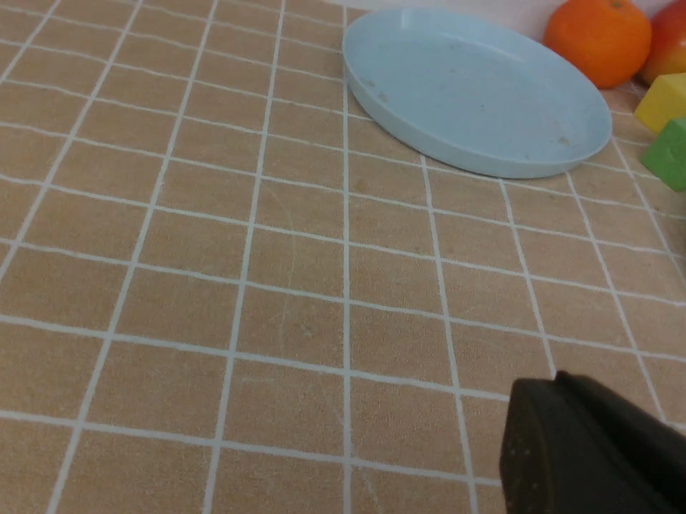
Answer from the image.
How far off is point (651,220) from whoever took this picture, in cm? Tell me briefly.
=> 40.1 cm, roughly.
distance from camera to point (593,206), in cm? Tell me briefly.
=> Roughly 39.4 cm.
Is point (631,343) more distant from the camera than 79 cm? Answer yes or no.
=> no
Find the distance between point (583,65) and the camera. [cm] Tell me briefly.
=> Estimated at 48.8 cm.
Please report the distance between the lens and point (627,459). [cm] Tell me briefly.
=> 9.3 cm from the camera.
